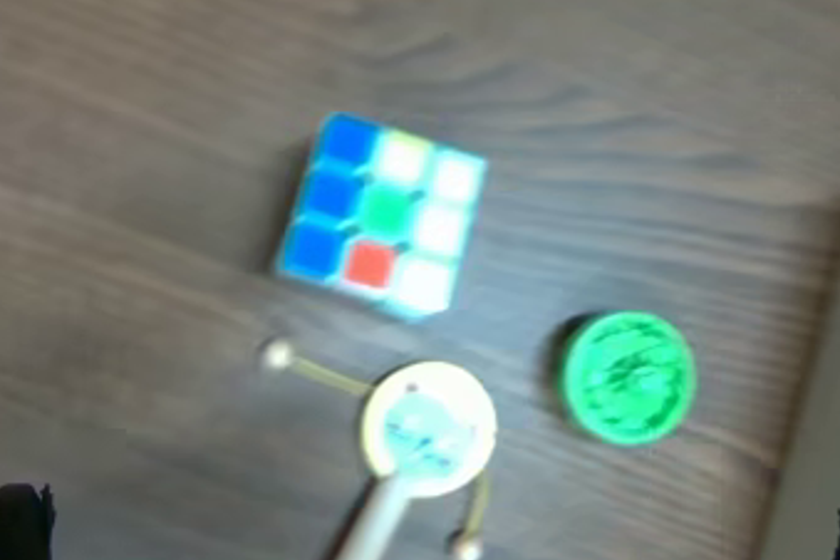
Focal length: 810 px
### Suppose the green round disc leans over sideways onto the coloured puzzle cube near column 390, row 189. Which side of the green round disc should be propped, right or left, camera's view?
left

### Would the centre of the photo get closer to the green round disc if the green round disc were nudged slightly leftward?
yes

